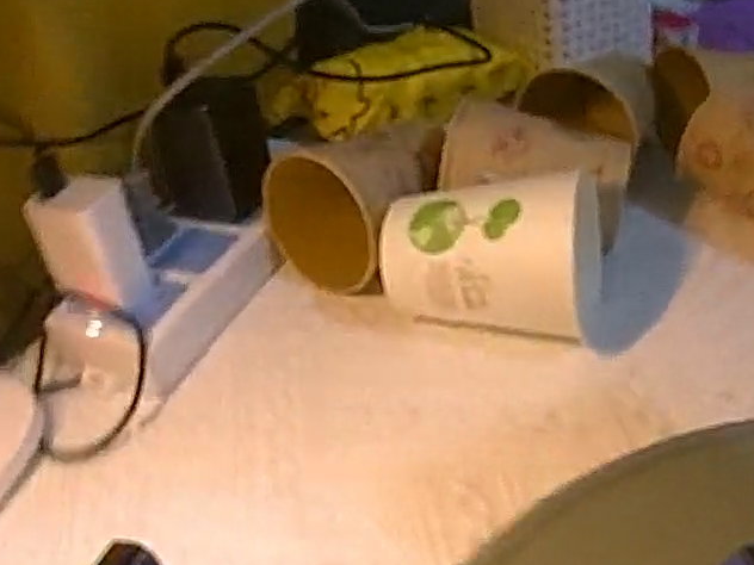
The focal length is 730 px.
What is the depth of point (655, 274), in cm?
33.7
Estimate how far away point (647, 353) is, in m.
0.300
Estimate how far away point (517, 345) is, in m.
0.311
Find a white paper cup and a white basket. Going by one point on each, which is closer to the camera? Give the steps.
White paper cup: pixel (495, 255), depth ≈ 27.6 cm
White basket: pixel (568, 8), depth ≈ 39.8 cm
Comparison: 27.6 < 39.8
Closer to the camera: white paper cup
